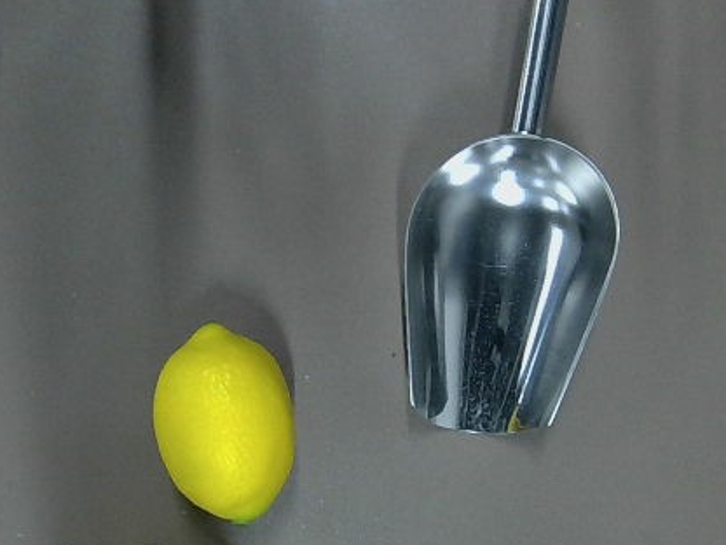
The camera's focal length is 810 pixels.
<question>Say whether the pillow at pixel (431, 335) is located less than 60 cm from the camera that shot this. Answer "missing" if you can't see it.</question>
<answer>missing</answer>
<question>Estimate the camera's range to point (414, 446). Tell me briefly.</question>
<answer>41.1 cm, roughly.</answer>
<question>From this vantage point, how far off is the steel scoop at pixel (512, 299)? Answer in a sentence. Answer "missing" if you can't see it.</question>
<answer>It's roughly 38.6 cm from the lens.</answer>
